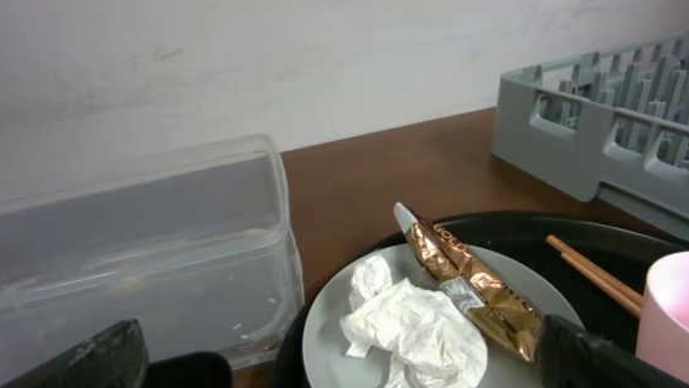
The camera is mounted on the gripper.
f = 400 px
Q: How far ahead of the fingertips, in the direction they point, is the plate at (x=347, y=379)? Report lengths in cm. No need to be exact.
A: 12cm
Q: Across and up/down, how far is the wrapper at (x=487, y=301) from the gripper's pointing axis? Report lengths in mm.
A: Right: 103mm / down: 122mm
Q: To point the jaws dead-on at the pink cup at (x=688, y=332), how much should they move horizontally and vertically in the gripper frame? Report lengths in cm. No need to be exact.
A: Right: 15cm / down: 6cm
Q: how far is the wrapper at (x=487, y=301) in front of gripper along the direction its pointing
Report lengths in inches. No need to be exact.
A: 6in
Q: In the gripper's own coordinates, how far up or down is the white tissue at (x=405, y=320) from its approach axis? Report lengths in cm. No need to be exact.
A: Down: 12cm
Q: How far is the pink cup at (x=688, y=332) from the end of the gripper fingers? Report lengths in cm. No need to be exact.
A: 17cm
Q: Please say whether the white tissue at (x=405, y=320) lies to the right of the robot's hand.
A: Yes
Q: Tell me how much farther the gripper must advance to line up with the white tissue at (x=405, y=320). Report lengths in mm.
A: 133mm
